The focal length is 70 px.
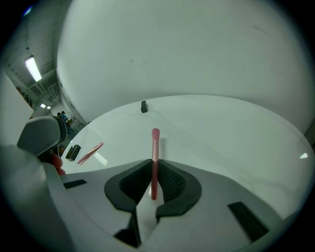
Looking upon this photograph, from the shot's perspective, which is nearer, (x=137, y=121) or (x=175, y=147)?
(x=175, y=147)

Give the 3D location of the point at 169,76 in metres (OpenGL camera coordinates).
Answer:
(0.058, 0.216, -0.304)

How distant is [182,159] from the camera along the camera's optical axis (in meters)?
0.126

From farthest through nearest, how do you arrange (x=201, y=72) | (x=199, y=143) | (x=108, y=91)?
1. (x=108, y=91)
2. (x=201, y=72)
3. (x=199, y=143)

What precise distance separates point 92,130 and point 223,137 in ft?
1.555

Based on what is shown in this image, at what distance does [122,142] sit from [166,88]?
1.010 feet

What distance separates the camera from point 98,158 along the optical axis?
167 mm

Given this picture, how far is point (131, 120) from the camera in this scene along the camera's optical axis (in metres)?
0.263

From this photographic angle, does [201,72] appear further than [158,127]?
Yes

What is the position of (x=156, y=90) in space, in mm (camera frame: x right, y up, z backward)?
(0, 178, -375)

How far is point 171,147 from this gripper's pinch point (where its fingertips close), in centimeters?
5.8

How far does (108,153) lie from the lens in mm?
172

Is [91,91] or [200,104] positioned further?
[91,91]

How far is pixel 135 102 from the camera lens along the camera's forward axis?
380 mm

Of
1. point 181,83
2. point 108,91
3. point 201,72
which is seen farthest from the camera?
point 108,91

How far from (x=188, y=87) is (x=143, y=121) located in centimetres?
24.9

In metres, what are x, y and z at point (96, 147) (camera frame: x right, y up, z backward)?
(-0.193, -0.073, -0.198)

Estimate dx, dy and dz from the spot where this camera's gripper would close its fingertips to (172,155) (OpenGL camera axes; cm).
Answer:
(3.7, -0.8, -3.0)

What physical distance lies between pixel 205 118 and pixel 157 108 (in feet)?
0.561

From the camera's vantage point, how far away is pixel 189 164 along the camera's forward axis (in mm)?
116

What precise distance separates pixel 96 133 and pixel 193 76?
46.8 cm

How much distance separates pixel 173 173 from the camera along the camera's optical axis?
72 mm

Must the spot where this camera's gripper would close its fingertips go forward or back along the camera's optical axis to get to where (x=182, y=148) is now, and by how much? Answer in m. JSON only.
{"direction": "forward", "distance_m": 0.037}

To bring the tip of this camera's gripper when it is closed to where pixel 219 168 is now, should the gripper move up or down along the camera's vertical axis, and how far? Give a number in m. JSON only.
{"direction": "down", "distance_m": 0.023}

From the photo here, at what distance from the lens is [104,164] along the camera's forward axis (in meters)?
0.149

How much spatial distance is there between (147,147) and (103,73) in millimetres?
626

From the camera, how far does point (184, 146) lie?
144mm
